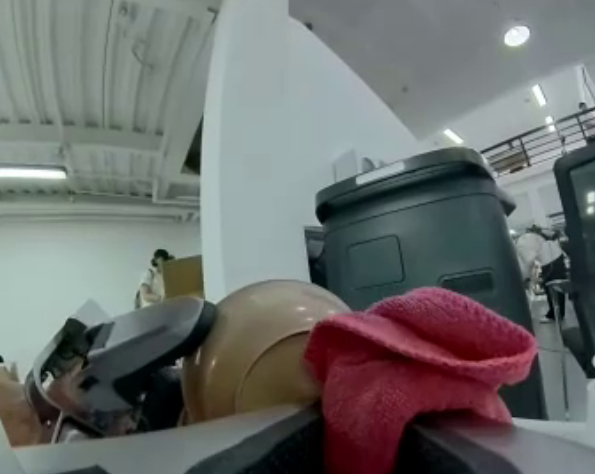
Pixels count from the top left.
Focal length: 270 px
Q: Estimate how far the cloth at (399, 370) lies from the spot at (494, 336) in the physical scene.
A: 37 millimetres
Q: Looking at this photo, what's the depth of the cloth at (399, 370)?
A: The camera is 76 millimetres from the cloth at (399, 370).
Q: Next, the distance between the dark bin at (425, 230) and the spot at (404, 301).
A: Estimated: 585 millimetres.
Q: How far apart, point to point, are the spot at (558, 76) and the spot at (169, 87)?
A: roughly 6244 millimetres
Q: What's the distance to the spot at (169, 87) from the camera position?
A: 2323 millimetres.
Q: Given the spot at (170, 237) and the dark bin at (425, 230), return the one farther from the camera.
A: That's the spot at (170, 237).
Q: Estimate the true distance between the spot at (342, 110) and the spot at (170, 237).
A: They're about 3059 millimetres apart.
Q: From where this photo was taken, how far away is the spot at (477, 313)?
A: 76 millimetres or so.
